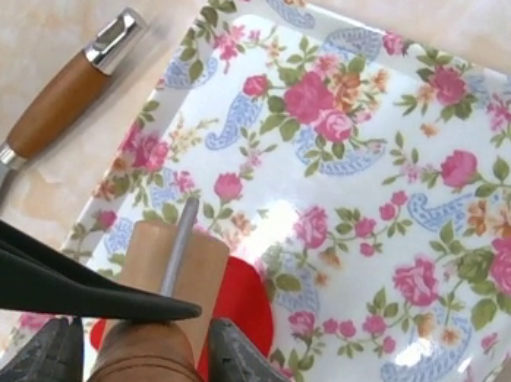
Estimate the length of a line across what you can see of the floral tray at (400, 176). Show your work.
Real span ~ 13.8 cm
Opposite edges: (277, 328), (441, 51)
Apparent span = sqrt((441 - 277)**2 + (328 - 51)**2) = 322 px
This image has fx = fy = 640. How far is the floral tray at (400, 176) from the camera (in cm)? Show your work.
Distance from the camera = focal length * real span / apparent span = 640 * 13.8 / 322 = 27.4 cm
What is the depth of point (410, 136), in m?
0.276
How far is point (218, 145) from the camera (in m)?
0.330
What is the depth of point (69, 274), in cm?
19.1
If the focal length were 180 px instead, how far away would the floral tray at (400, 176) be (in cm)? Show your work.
Distance from the camera = focal length * real span / apparent span = 180 * 13.8 / 322 = 7.7 cm
